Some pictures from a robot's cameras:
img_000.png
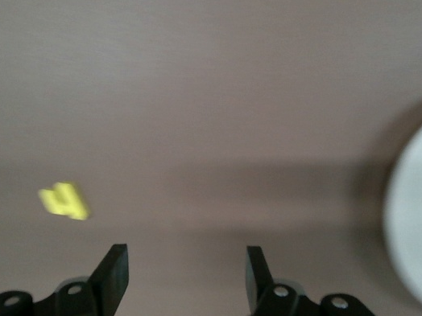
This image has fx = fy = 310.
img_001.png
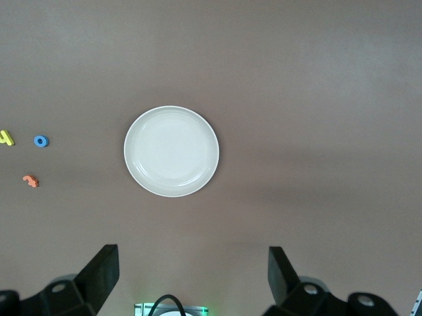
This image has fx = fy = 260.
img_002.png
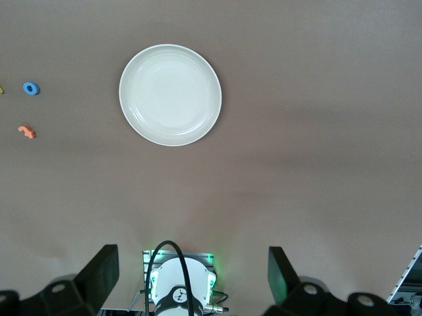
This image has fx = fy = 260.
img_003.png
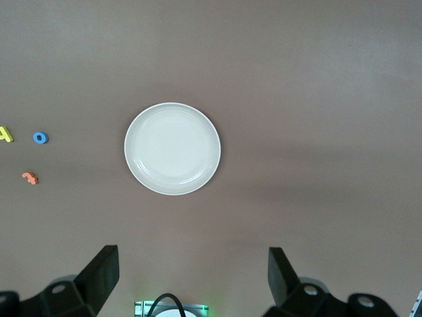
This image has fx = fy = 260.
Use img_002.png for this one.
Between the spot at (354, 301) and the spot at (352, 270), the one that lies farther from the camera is the spot at (352, 270).
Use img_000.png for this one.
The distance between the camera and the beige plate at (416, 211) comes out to 25.5 cm.
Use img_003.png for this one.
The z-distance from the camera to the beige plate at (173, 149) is 55.0 cm.
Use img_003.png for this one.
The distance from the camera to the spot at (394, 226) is 62.8 cm.
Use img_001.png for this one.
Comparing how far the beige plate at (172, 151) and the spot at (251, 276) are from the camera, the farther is the spot at (251, 276).
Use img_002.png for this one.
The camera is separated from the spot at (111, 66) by 49.2 cm.
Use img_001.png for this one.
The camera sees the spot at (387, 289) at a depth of 68.7 cm.
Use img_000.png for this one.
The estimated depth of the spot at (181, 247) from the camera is 27.1 cm.
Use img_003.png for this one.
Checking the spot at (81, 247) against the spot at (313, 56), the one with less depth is the spot at (313, 56).
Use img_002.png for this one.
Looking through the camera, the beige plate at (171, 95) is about 51.4 cm away.
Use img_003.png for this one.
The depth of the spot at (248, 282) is 66.4 cm.
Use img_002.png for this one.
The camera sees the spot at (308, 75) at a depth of 50.2 cm.
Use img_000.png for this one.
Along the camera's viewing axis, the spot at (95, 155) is 25.9 cm out.
